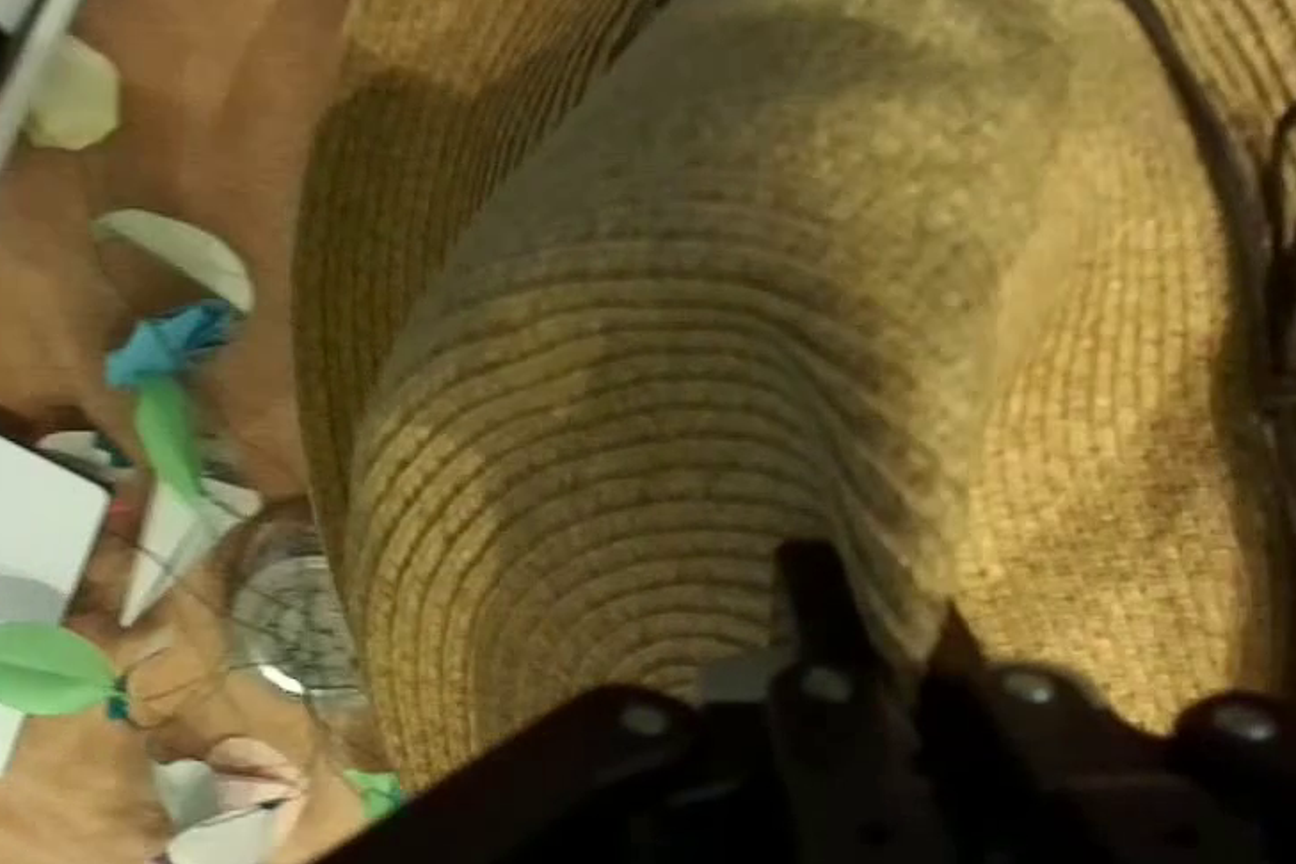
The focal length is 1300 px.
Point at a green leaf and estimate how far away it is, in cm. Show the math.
Pixel: (34, 665)
Edges: (32, 623), (32, 713)
Apparent size = 713 − 623 = 90 px
Real size ≈ 3.8 cm
Depth = focal length × real size ÷ apparent size = 1300 × 3.8 ÷ 90 = 54.9 cm
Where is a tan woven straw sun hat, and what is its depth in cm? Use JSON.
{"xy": [824, 239], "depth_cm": 15.7}
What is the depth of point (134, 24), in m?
0.498
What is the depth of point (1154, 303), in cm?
22.8
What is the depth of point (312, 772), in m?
0.673
